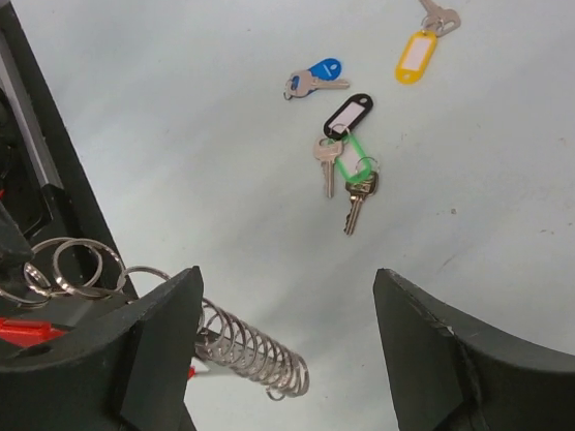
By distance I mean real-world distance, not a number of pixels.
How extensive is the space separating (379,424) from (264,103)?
0.27m

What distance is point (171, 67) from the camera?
1.348 ft

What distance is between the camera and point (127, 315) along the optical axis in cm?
9.7

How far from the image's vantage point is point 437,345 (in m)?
0.09

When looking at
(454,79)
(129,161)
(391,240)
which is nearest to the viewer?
(391,240)

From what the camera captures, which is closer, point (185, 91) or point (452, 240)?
point (452, 240)

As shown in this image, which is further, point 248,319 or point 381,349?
point 248,319

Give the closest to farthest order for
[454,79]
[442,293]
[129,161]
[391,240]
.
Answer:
[442,293]
[391,240]
[454,79]
[129,161]

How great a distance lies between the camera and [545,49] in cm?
29.6

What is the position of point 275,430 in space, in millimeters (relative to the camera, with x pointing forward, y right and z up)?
(279, -8, -152)

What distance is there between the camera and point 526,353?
0.232ft

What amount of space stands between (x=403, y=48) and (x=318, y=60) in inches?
2.85

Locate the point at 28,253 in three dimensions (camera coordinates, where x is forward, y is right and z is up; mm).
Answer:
(122, -79, -12)

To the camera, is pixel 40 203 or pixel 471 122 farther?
pixel 40 203

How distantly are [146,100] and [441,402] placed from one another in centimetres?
40.1

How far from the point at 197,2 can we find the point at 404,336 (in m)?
0.42

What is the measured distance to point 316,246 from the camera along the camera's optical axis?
308 millimetres

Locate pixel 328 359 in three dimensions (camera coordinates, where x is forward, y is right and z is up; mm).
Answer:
(281, 29, -102)

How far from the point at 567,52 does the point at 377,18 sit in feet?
0.48

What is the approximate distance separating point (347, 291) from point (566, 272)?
14.0 centimetres

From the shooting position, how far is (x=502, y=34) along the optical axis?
1.015 feet

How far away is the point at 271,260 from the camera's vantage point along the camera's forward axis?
31.6cm

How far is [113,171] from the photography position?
0.40 meters
